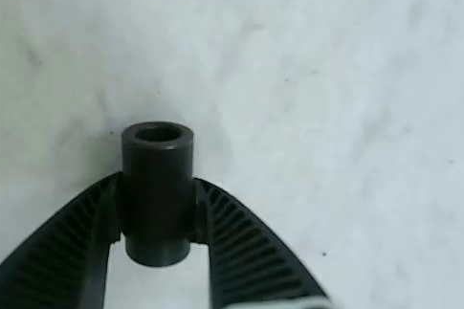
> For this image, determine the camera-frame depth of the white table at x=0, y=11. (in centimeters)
12.9 centimeters
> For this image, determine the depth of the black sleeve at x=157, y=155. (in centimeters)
11.7 centimeters
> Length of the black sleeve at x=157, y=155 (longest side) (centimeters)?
4.3 centimeters
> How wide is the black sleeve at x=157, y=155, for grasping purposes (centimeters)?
2.1 centimeters
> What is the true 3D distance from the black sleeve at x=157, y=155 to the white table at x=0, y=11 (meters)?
0.065 meters
